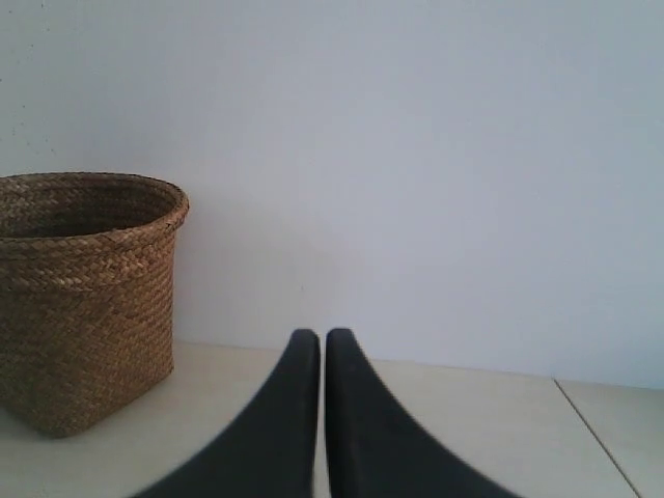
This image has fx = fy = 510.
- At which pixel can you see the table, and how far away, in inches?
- (x=597, y=437), 25.1 inches
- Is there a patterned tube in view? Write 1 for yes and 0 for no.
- 0
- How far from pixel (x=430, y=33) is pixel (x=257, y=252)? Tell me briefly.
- About 13.8 inches.
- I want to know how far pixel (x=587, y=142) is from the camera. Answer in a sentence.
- I'd estimate 24.6 inches.
